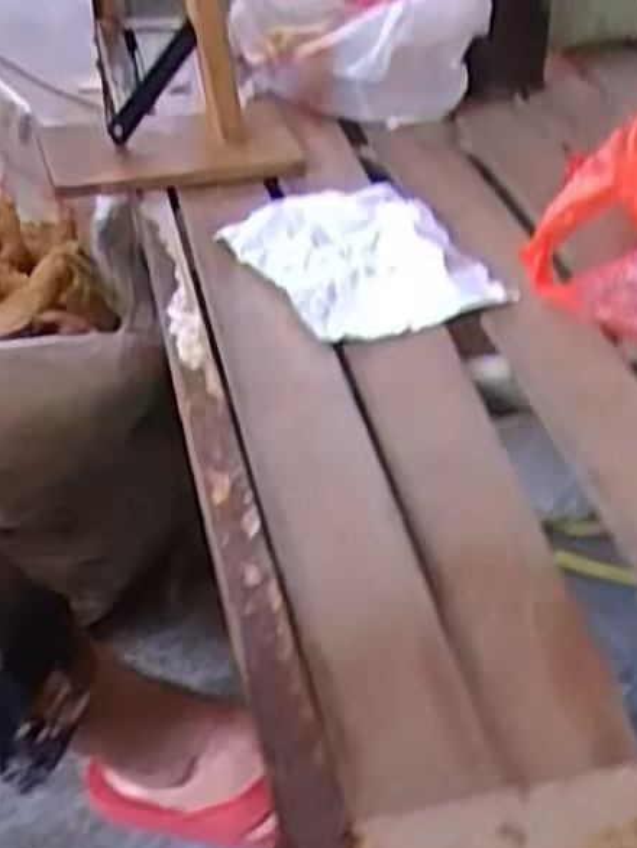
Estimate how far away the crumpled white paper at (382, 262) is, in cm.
69.9
